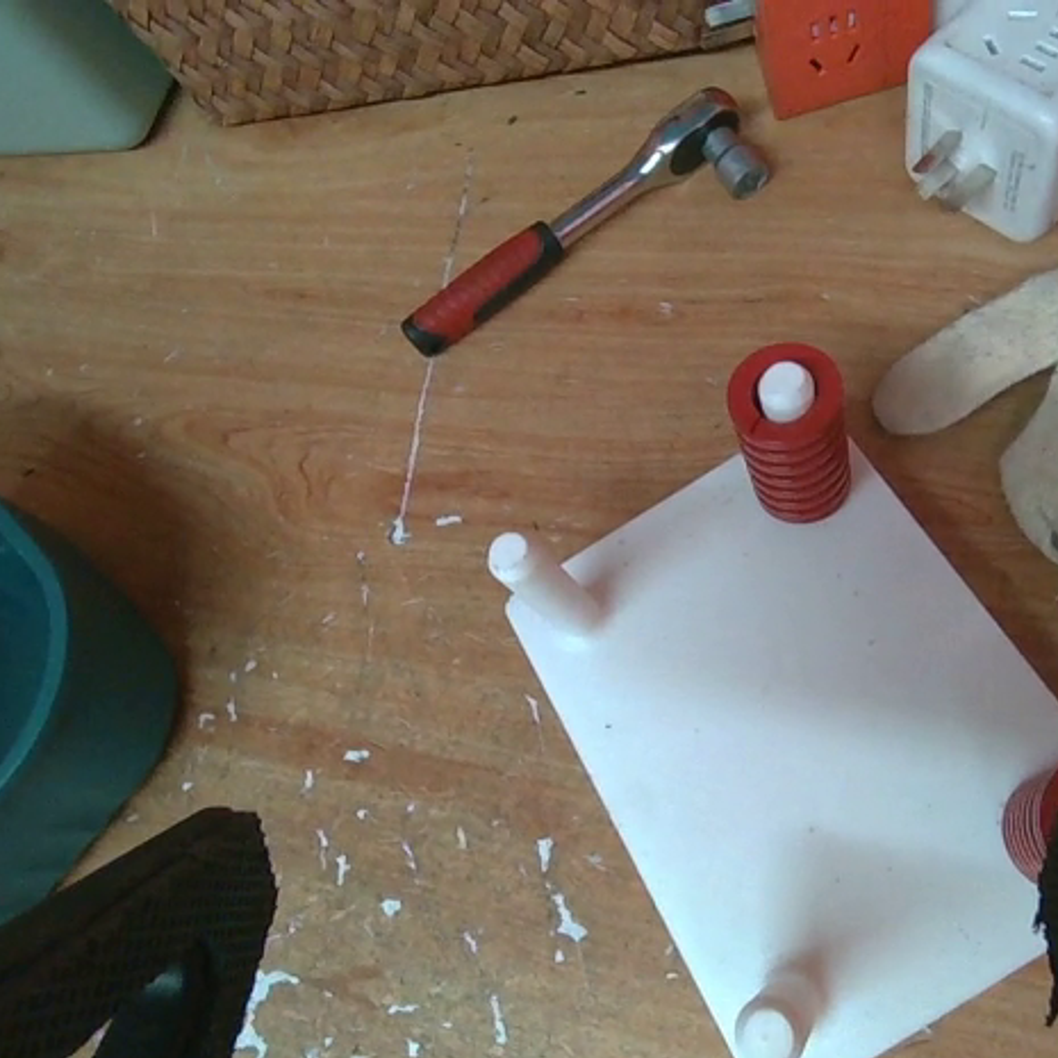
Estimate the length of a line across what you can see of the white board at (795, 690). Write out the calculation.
Physical span ≈ 15.8 cm
Edge pixels: (666, 501), (995, 982)
Apparent span = √((995 − 666)² + (982 − 501)²) = 583 px
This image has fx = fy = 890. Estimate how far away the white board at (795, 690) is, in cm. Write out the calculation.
Depth = focal length × physical span ÷ apparent span = 890 × 15.8 ÷ 583 = 24.1 cm
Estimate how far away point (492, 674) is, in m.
0.289
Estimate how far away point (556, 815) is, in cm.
26.7
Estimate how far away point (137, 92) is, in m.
0.413
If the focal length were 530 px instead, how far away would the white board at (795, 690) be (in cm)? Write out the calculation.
Depth = focal length × physical span ÷ apparent span = 530 × 15.8 ÷ 583 = 14.4 cm
